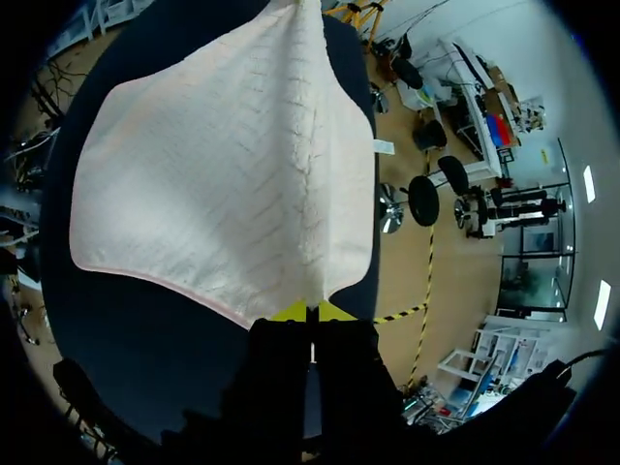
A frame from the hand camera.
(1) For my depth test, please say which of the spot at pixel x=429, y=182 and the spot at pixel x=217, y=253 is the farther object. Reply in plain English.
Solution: I'd go with the spot at pixel x=429, y=182.
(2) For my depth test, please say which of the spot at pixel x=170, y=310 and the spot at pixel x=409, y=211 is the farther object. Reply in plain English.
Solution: I'd go with the spot at pixel x=409, y=211.
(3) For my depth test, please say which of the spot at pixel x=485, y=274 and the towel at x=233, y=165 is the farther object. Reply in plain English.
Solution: I'd go with the spot at pixel x=485, y=274.
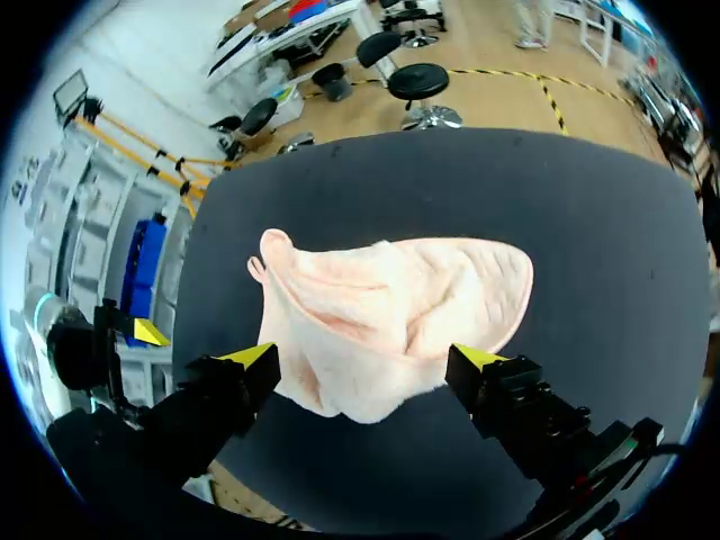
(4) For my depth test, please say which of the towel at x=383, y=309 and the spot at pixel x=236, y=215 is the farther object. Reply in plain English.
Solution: I'd go with the spot at pixel x=236, y=215.
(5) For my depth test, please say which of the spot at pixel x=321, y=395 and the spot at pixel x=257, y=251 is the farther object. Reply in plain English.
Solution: I'd go with the spot at pixel x=257, y=251.
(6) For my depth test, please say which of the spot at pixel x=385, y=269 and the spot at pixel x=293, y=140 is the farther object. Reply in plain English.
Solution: I'd go with the spot at pixel x=293, y=140.
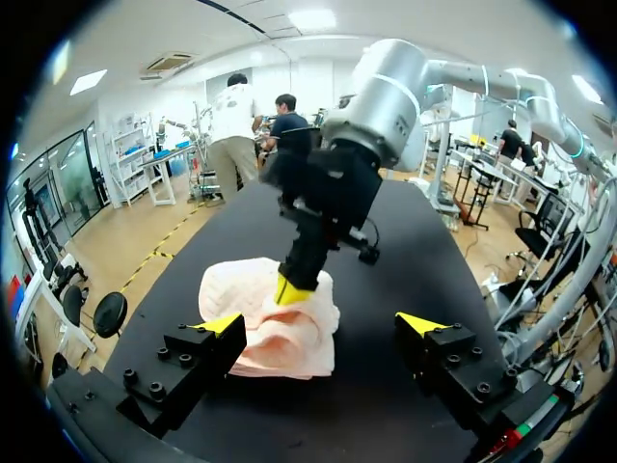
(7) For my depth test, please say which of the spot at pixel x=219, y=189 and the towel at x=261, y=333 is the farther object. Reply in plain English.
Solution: I'd go with the spot at pixel x=219, y=189.
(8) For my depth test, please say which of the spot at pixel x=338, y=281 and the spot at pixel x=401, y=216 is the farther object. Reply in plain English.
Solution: I'd go with the spot at pixel x=401, y=216.
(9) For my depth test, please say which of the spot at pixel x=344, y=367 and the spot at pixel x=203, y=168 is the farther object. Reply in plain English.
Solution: I'd go with the spot at pixel x=203, y=168.
